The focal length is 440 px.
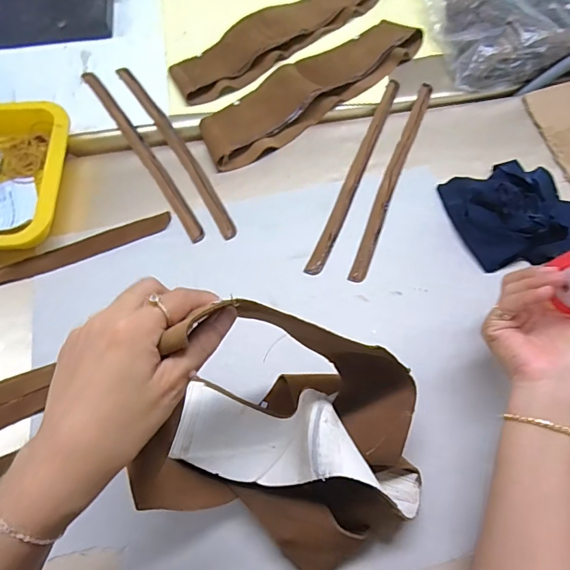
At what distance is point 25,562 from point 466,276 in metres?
0.439

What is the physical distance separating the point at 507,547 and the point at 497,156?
17.04 inches

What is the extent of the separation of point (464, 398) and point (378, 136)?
341 millimetres

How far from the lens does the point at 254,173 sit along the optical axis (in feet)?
1.766

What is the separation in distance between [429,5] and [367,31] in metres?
0.095

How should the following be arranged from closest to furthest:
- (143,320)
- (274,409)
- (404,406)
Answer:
(143,320) < (404,406) < (274,409)

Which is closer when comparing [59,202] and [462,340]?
[462,340]

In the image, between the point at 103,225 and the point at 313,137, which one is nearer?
the point at 103,225

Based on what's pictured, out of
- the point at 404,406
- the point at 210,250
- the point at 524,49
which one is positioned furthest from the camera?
the point at 524,49

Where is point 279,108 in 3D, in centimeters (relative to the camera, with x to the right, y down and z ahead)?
(-0.7, -23.1, 56.9)

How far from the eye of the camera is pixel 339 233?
0.501m

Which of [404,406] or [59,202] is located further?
[59,202]

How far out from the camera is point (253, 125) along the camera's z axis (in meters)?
0.560

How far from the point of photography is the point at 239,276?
47.9 centimetres

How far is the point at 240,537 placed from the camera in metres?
0.374

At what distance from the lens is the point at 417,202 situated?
0.515 meters

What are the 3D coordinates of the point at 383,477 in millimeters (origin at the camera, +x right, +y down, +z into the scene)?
(85, 168, 377)

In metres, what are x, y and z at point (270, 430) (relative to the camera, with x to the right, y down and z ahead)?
(-0.013, 0.132, 0.394)

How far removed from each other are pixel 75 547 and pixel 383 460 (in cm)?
26.8

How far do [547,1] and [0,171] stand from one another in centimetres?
73.5

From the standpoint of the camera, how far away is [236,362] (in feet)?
1.394

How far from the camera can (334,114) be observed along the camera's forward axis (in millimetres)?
581

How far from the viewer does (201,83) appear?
0.583 meters
